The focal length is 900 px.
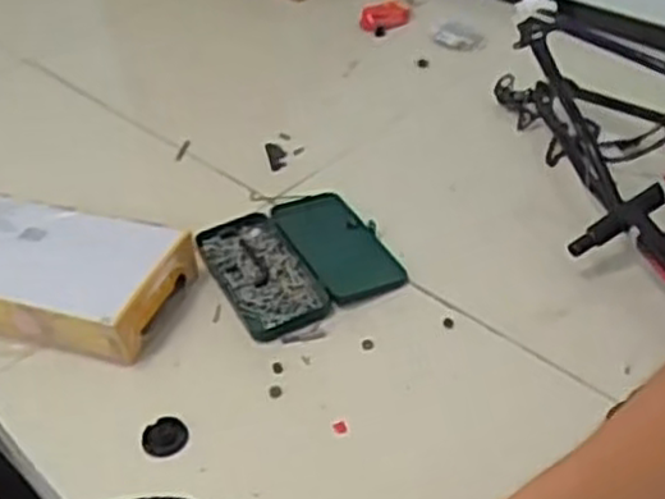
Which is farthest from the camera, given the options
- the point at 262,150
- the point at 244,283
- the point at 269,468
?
the point at 262,150

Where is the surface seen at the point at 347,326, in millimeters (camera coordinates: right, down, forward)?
(20, 106, 1233)

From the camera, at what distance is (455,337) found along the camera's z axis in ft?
3.918

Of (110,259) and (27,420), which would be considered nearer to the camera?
(27,420)

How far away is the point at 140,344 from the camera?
120.4 cm

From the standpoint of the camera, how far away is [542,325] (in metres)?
1.212

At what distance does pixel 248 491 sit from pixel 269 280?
35.0 cm

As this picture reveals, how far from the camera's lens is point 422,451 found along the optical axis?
109.2 cm

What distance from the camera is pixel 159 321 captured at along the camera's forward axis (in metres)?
1.230

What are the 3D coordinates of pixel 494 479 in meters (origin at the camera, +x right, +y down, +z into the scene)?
(0.192, 0.272, 1.067)

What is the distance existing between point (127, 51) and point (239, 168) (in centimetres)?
47.2

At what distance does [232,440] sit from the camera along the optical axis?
3.593 ft

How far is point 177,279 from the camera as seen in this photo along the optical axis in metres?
1.254

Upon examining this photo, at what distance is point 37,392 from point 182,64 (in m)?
0.864

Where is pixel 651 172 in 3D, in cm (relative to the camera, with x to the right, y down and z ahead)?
(48.7, -11.8, 137.2)

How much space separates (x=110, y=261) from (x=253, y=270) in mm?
222

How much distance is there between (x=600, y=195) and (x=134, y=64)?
947 mm

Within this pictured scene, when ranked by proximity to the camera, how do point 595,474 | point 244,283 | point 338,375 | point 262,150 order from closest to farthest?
point 595,474, point 338,375, point 244,283, point 262,150

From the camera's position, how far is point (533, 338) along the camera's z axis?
1210mm

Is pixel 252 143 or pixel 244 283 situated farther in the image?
pixel 252 143

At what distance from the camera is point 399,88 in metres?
1.671

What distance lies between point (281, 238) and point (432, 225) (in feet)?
1.045

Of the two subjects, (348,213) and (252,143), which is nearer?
(348,213)
